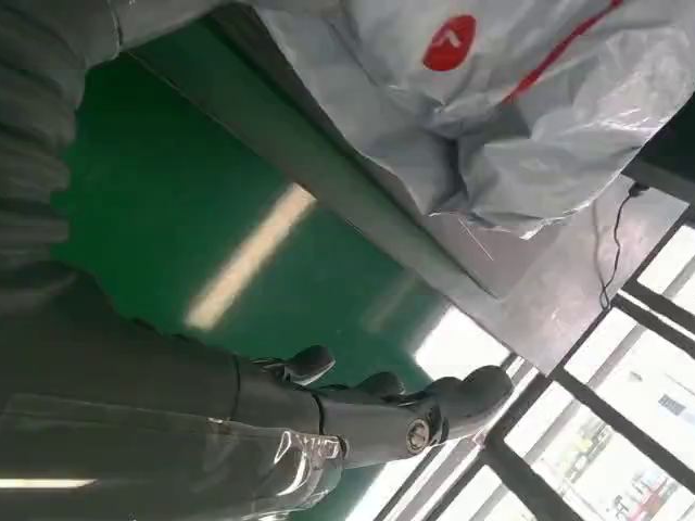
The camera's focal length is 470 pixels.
Prompt: how far away is point (404, 261) from the camera in this shot
A. 14 inches B. 30 inches
Response: A

Prompt: I'd like to know how much farther point (313, 288) is than point (197, 48) from where the camera is.
A. 5 inches B. 9 inches
Response: A

Prompt: Are the camera and point (661, 293) separated by more than 250 inches?
A. No B. Yes
Response: A

